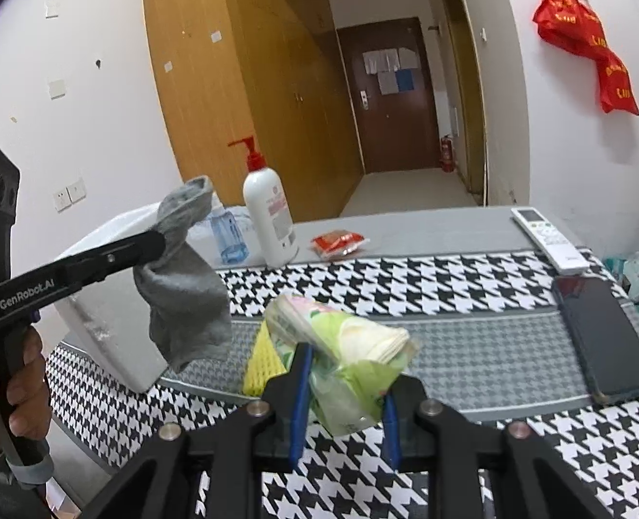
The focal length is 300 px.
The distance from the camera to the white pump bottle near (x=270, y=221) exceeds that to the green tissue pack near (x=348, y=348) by 12.3 in.
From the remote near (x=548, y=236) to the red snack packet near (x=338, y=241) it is 11.9 in.
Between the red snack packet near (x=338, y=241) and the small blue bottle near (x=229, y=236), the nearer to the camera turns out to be the red snack packet.
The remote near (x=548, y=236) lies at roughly 12.4 in from the camera.
